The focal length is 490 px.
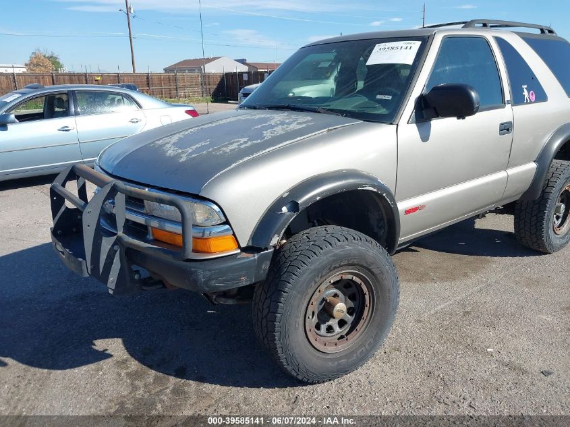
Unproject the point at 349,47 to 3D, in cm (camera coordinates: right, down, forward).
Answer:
(50, -129, 384)

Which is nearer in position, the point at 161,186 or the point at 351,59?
the point at 161,186

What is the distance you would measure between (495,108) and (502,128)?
158mm

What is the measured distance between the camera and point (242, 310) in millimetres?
3730

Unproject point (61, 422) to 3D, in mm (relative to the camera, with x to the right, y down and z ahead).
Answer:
(-1142, 1069, 2523)

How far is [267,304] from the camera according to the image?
2564 millimetres

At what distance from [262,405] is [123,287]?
976mm

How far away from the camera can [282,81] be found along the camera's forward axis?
4098 millimetres

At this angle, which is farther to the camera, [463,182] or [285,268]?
[463,182]

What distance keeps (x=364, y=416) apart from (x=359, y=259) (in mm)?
819

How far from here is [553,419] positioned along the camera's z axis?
2494mm

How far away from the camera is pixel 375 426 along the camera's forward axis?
2.47 m

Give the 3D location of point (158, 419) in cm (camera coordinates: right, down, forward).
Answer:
(-65, 106, 254)

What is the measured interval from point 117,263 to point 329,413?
1365 millimetres

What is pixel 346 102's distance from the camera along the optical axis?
3.42 meters

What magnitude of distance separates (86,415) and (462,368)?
2130 mm

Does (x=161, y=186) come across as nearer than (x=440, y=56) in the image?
Yes

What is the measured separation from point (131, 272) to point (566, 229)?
4195 millimetres

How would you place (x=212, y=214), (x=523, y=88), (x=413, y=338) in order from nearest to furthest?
1. (x=212, y=214)
2. (x=413, y=338)
3. (x=523, y=88)

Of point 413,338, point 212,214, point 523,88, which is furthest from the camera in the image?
point 523,88

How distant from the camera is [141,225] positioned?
9.04ft

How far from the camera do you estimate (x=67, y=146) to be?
7.50 m

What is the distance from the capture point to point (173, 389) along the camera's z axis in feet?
9.19
